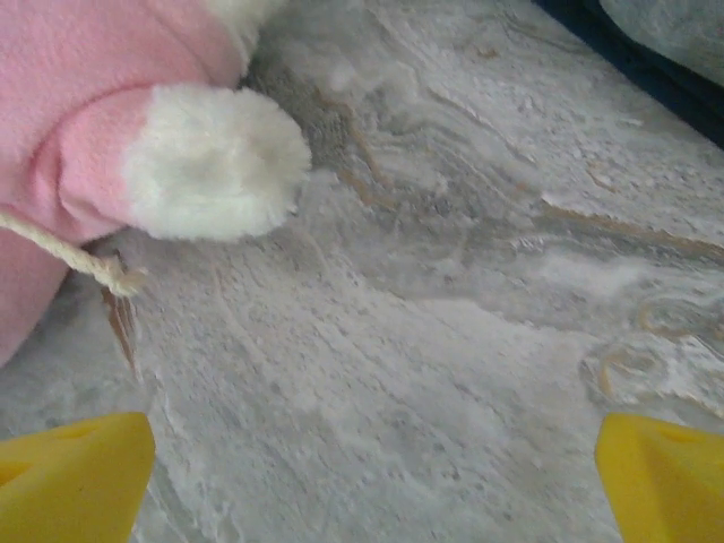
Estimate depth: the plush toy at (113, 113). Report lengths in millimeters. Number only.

129

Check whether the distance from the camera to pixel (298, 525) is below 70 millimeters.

no

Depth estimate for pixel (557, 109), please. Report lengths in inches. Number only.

7.2

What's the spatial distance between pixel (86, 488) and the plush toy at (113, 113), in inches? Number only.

4.1

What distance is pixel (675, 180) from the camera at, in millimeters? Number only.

168

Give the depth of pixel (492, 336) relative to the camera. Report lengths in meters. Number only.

0.160

